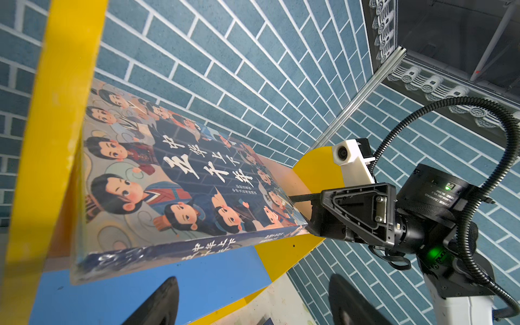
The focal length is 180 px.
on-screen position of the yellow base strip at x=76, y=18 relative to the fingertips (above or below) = above
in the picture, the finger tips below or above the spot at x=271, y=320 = above
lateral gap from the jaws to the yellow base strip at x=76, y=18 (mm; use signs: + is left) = +56
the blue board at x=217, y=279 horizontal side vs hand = left
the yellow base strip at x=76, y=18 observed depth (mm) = 59
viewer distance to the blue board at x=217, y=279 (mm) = 446
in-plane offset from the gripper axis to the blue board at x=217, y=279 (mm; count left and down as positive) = (+83, +319)
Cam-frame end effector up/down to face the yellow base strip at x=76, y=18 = up
